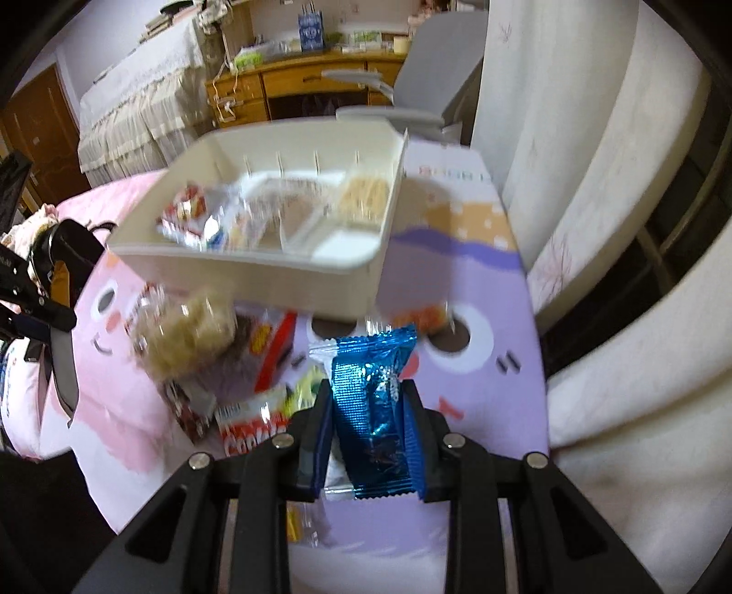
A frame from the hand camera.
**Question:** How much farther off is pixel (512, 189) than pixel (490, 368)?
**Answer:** Pixel (512, 189) sits 0.108 m further back.

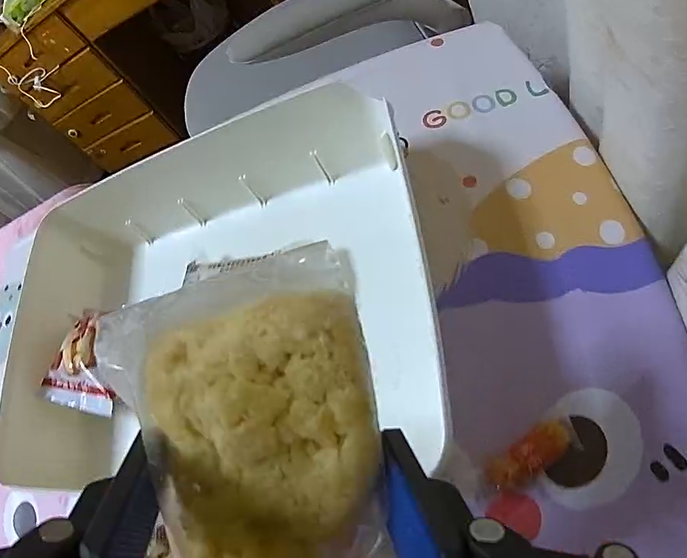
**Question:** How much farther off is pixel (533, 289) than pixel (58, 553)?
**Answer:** Pixel (533, 289) sits 0.222 m further back.

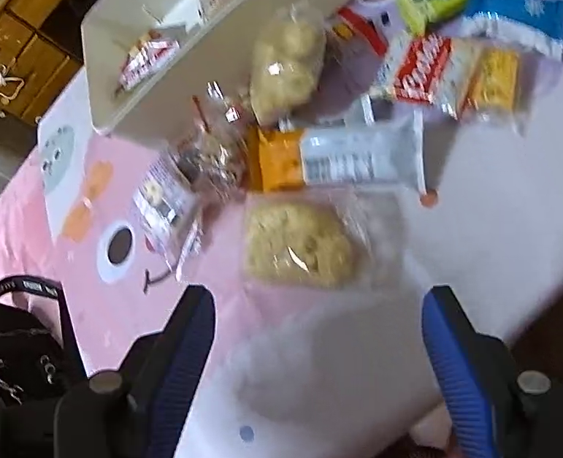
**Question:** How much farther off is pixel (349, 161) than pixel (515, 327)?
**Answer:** Pixel (349, 161) sits 0.060 m further back.

